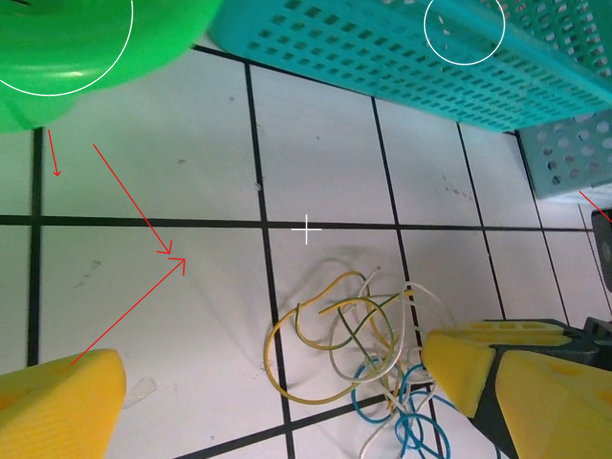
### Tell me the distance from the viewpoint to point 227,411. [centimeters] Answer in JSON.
{"result_cm": 16.6}

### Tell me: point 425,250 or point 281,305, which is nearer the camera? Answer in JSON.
{"result": "point 281,305"}

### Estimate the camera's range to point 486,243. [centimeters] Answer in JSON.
{"result_cm": 30.7}

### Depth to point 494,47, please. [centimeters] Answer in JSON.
{"result_cm": 19.8}

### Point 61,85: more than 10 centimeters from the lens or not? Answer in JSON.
{"result": false}

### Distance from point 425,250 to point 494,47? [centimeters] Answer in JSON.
{"result_cm": 13.0}

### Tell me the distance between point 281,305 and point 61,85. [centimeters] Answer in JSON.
{"result_cm": 14.1}

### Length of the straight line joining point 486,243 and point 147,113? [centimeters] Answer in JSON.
{"result_cm": 26.6}

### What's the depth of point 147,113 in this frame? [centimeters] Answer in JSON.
{"result_cm": 18.1}

